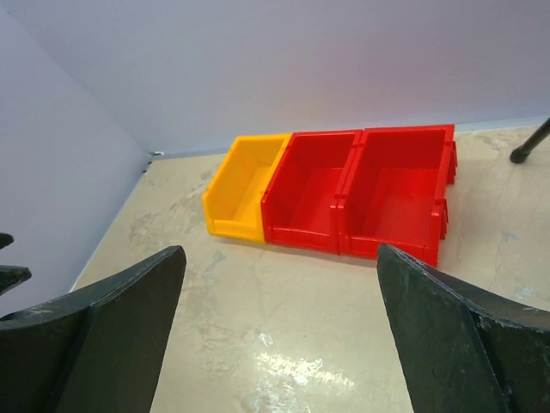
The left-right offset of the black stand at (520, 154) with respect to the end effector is 307 mm right.
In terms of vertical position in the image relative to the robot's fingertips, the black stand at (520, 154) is further up.
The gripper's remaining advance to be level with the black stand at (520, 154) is 250 mm.
